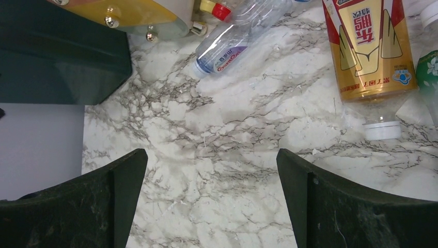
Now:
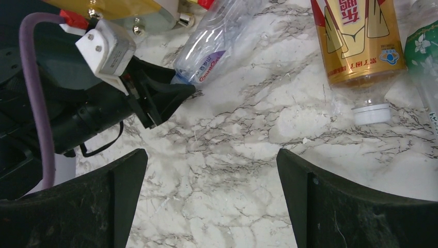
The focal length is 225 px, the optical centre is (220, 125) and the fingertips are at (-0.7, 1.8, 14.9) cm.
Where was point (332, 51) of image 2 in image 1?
[346, 68]
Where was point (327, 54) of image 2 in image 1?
[340, 71]
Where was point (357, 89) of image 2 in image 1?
[367, 104]
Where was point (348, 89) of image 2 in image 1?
[358, 103]
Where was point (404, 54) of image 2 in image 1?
[416, 74]
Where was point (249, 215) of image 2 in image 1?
[257, 222]
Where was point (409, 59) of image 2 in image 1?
[421, 79]
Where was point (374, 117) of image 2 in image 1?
[385, 133]
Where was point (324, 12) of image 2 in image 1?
[339, 31]
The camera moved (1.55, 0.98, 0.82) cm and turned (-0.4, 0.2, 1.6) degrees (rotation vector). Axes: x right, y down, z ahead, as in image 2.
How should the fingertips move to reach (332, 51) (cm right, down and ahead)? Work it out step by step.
In image 1: (346, 68)
Lens distortion: small
Corrected for the turn = (346, 68) rotated by (0.4, -0.2, -1.6) degrees = (344, 63)
Disparity in x = 344 - 332 = 12 px
Pixels from centre = 344 - 220 = 124 px
Depth = (focal length · move right - pixels from centre · move ahead) / disparity = (225 · 1.55 - 124 · 0.82) / 12 = (348.75 - 101.68) / 12 = 247.07 / 12 = 20.6 cm
Right of the camera ≈ 10.4 cm
Down from the camera ≈ -6.9 cm
Offset = (right, down, depth) - fingertips = (10.4, -6.9, 20.6) - (-0.7, 1.8, 14.9) = (11.1, -8.7, 5.7) cm
Would closing now pinch that exact spot? no
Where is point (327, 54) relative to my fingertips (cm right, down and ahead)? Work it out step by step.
In image 1: (340, 71)
Lens distortion: small
Corrected for the turn = (340, 71) rotated by (0.4, -0.2, -1.6) degrees = (338, 66)
Disparity in y = 66 - 54 = 12 px
Pixels from centre = 66 - 125 = -59 px
Depth = (focal length · move down - pixels from centre · move ahead) / disparity = (225 · 0.98 - (-59) · 0.82) / 12 = (220.5 - (-48.38)) / 12 = 268.88 / 12 = 22.4 cm
Right of the camera = (x - centre x) · depth / focal length = (327 - 220) · 22.4 / 225 = 10.7 cm
Down from the camera = (y - centre y) · depth / focal length = (54 - 125) · 22.4 / 225 = -7.1 cm
Offset = (right, down, depth) - fingertips = (10.7, -7.1, 22.4) - (-0.7, 1.8, 14.9) = (11.4, -8.9, 7.5) cm
Would closing now pinch that exact spot? no
